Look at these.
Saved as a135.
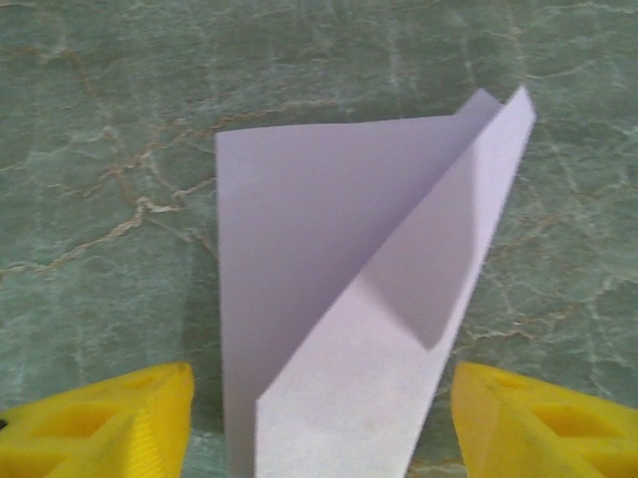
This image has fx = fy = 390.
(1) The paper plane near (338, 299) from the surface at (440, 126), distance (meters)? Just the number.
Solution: 0.057
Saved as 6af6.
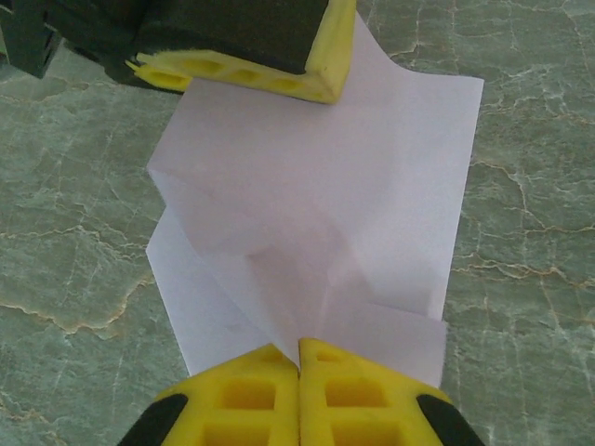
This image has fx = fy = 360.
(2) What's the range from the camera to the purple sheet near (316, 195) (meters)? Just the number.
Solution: 0.128
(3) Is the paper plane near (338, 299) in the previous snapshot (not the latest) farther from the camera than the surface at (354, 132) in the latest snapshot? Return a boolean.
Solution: false
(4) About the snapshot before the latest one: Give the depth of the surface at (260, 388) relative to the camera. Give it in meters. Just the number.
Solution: 0.111
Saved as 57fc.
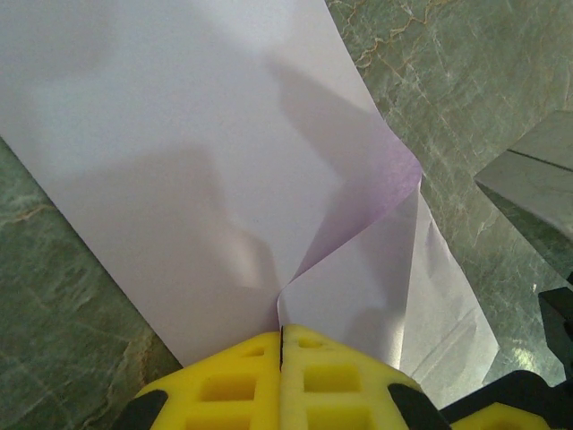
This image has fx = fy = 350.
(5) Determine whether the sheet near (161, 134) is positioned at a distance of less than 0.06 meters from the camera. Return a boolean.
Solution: false
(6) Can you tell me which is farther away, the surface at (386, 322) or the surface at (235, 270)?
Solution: surface at (386, 322)
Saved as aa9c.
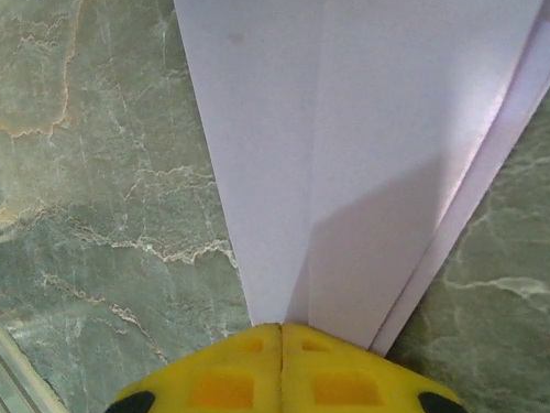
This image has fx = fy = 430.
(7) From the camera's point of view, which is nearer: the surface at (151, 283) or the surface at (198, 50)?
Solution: surface at (198, 50)
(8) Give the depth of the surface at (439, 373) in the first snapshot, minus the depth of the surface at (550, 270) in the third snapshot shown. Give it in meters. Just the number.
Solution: -0.087
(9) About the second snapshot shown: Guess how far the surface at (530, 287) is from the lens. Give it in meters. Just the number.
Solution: 0.111
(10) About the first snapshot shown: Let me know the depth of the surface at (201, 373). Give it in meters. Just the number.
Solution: 0.115
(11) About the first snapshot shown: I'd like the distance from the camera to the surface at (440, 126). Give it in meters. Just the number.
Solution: 0.111
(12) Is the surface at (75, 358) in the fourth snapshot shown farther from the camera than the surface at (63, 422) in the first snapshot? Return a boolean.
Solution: true
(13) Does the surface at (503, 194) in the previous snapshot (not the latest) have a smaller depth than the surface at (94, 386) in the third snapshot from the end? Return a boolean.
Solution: true
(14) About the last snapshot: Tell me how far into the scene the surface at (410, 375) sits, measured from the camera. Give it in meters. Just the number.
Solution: 0.070
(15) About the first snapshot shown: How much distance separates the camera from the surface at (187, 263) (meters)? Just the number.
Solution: 0.119
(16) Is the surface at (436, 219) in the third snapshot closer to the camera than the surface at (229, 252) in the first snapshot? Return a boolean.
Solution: false
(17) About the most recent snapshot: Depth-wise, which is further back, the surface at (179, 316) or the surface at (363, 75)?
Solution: surface at (179, 316)
